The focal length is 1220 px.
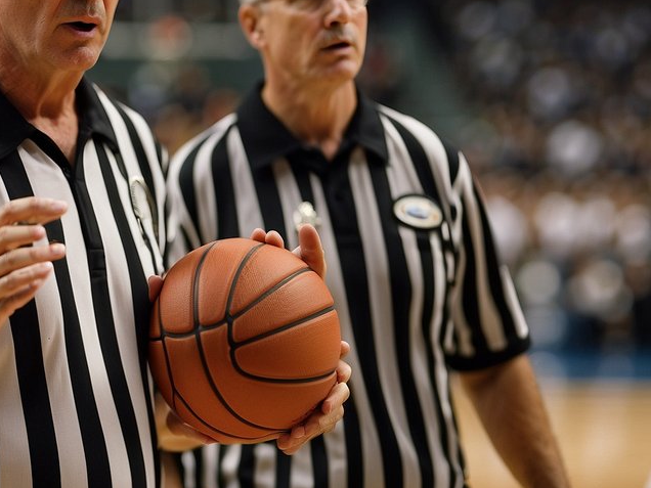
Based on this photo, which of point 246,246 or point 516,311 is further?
point 516,311

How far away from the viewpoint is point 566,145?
16.6 m

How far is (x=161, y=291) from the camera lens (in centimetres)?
214

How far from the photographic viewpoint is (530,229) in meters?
13.9

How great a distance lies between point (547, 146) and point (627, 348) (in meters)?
3.95

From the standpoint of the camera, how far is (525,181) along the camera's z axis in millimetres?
14795

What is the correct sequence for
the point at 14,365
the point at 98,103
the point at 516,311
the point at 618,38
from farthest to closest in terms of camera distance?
the point at 618,38
the point at 516,311
the point at 98,103
the point at 14,365

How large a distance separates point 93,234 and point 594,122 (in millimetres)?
15315

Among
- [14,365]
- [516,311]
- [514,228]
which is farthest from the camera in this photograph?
[514,228]

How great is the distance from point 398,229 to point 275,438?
636mm

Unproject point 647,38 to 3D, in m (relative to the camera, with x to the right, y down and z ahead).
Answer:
(5.09, -3.26, 19.49)

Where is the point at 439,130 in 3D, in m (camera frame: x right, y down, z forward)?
(1.68, -1.68, 18.04)

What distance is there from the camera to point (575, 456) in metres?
7.66

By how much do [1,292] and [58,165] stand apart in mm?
566

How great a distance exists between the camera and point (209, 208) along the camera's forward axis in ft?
8.81

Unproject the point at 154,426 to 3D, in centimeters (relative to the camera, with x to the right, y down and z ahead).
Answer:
(-30, 32, 213)

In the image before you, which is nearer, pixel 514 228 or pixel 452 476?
pixel 452 476

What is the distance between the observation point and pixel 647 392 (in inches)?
407

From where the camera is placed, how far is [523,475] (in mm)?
2669

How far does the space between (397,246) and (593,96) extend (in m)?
15.8

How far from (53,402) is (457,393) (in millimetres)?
9102

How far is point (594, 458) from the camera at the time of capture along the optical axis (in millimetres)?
7601

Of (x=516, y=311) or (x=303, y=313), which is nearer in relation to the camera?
(x=303, y=313)
